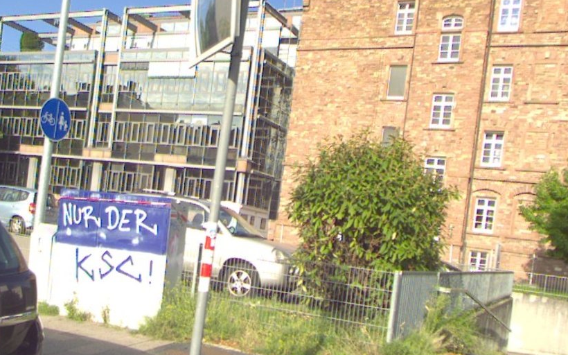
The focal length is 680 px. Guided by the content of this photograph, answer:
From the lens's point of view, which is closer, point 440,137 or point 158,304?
point 158,304

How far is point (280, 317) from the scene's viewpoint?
9015 millimetres

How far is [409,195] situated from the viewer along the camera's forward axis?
9701mm

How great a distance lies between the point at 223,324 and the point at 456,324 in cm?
389

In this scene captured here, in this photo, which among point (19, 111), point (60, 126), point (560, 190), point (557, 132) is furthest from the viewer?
point (19, 111)

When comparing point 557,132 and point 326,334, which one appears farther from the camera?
point 557,132

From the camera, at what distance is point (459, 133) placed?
43467mm

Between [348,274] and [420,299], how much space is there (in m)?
1.50

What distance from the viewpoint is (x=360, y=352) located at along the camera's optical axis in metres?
7.77

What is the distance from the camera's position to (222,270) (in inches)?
189

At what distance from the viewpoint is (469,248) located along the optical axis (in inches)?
1692

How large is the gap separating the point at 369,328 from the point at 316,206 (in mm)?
1918

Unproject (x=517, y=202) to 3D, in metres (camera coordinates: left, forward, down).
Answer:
(-13.29, 42.47, 1.55)

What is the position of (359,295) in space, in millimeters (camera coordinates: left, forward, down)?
(-1079, 10237, 1667)

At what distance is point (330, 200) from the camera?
9810 millimetres

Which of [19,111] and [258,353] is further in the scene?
[19,111]

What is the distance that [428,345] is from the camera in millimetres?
8510

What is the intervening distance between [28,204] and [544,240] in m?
24.2

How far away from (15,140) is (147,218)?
56.4 m

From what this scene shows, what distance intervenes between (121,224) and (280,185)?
4471 centimetres

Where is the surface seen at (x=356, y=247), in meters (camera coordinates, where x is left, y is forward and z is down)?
(-1.02, 10.25, 1.01)

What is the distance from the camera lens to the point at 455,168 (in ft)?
142

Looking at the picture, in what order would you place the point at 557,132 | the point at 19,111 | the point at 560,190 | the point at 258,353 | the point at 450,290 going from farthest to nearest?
the point at 19,111 → the point at 557,132 → the point at 560,190 → the point at 450,290 → the point at 258,353
